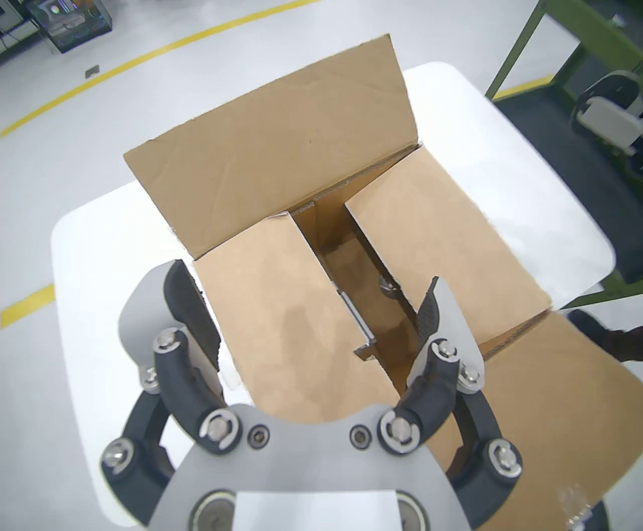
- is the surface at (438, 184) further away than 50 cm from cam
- no
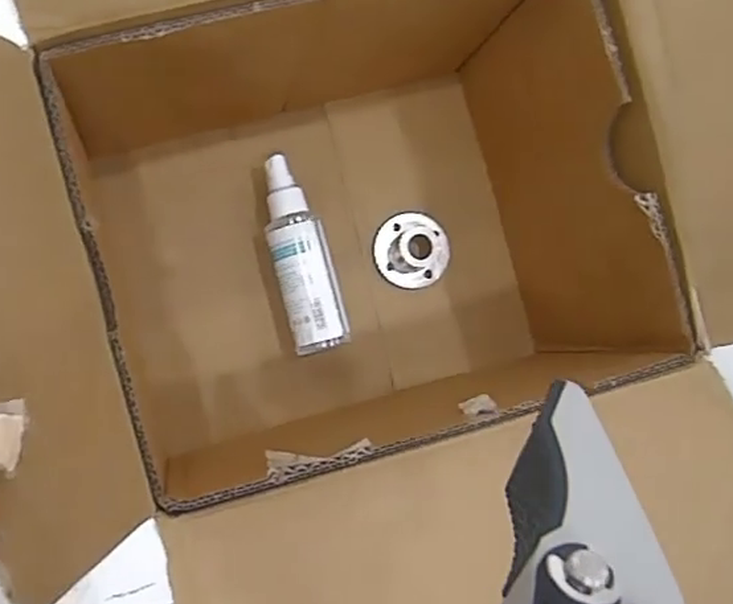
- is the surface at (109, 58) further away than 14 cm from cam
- yes
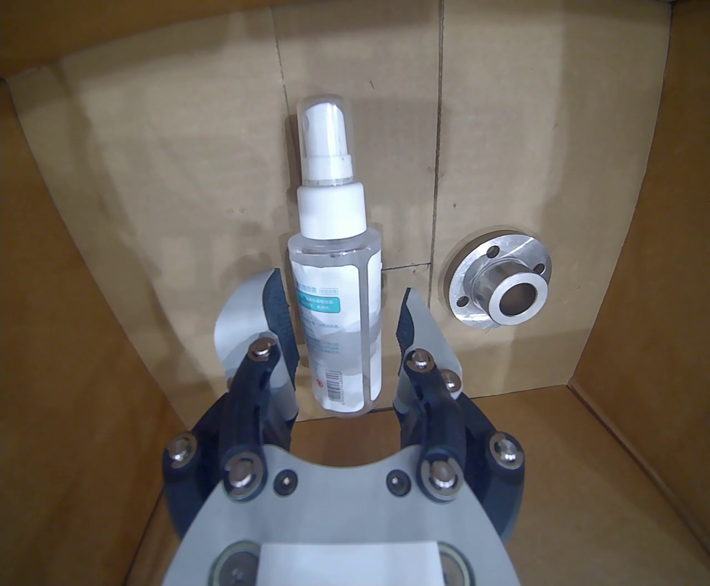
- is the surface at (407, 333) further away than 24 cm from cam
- no
